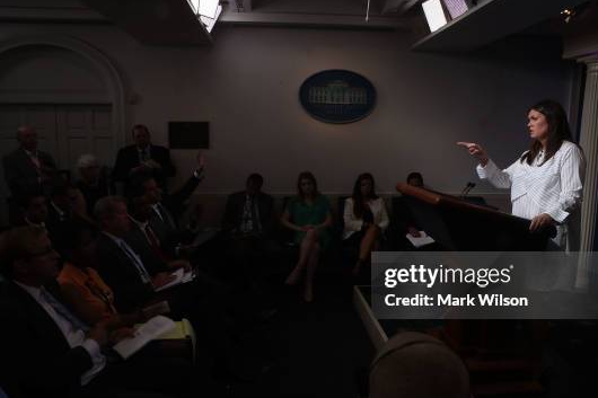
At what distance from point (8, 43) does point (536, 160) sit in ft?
17.0

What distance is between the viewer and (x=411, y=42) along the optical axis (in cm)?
534

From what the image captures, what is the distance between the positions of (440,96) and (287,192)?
6.99 ft

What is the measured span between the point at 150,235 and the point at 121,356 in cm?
143

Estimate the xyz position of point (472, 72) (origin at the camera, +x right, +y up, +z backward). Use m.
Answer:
(2.04, 1.48, -5.46)

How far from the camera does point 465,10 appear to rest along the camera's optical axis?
12.3 feet

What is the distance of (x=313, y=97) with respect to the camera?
17.5 feet

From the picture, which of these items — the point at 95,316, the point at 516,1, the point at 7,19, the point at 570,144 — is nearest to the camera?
the point at 95,316

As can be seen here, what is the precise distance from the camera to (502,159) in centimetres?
559

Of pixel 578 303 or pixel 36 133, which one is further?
pixel 36 133

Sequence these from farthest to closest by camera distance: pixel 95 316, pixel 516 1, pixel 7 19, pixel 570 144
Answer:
pixel 7 19 → pixel 516 1 → pixel 570 144 → pixel 95 316

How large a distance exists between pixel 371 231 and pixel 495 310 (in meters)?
2.54

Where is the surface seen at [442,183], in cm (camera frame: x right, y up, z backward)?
(174, 19, -559)

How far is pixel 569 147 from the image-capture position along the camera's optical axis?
244cm

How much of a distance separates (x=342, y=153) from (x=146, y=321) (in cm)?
364

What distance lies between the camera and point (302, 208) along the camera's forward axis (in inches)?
189

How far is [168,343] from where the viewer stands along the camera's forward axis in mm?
2110

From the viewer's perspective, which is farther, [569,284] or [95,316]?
[569,284]

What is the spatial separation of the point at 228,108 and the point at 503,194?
3.45m

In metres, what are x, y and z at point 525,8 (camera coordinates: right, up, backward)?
(1.67, 1.41, -3.43)

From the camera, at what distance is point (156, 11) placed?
3.73 metres

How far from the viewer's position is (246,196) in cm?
489

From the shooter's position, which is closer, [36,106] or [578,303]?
[578,303]
